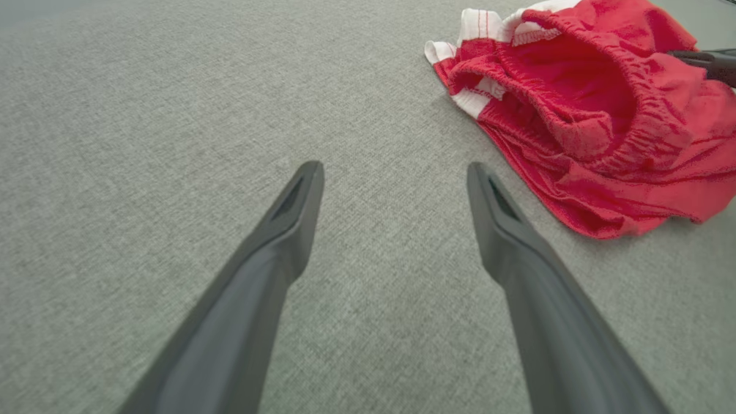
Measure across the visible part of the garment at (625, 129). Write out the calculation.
Physical size ≈ 14.2 cm
Endpoints: (521, 9), (704, 220)
Size in pixels = √((704 − 521)² + (220 − 9)²) = 279 px
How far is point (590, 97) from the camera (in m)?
0.18
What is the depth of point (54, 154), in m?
0.14
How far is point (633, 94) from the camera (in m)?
0.17
